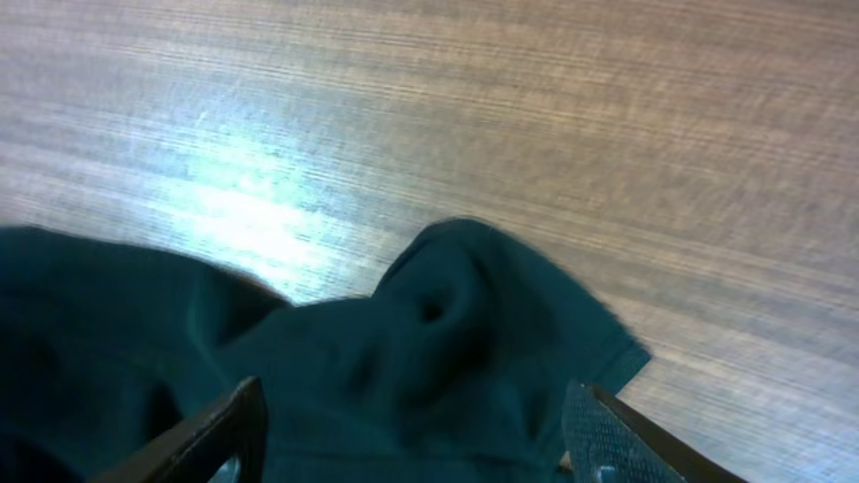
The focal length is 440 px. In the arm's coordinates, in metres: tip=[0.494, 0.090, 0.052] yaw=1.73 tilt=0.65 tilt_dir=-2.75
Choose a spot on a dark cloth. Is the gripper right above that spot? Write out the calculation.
Dark cloth: pixel (416, 373)
Spot straight below the gripper: (454, 373)
Gap right in the picture ≈ -0.013 m
Gap up in the picture ≈ -0.001 m
Picture right, in the arm's axes = (cos(yaw), sin(yaw)) = (cos(1.73), sin(1.73)) = (-0.159, 0.987)
Picture up, in the arm's axes = (-sin(yaw), cos(yaw)) = (-0.987, -0.159)
Move = gap right × picture right + gap up × picture up = -0.013 × (-0.159, 0.987) + (-0.001) × (-0.987, -0.159) = (0.003, -0.013) m
New position = tip + move = (0.494, 0.090) + (0.003, -0.013) = (0.497, 0.077) m
Length of the move = √(0.003² + (-0.013)²) = 0.013 m
Lined up (within 0.02 m)? 0.013 < 0.02, so yes
